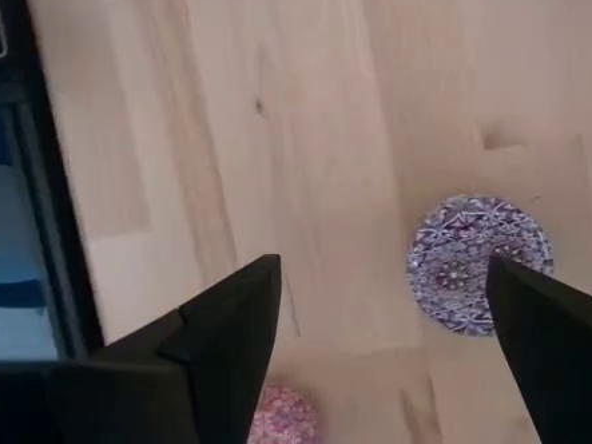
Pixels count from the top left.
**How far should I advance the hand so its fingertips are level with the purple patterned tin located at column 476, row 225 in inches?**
2.8 inches or so.

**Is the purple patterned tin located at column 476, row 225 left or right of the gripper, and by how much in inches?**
1.7 inches to the right or so.

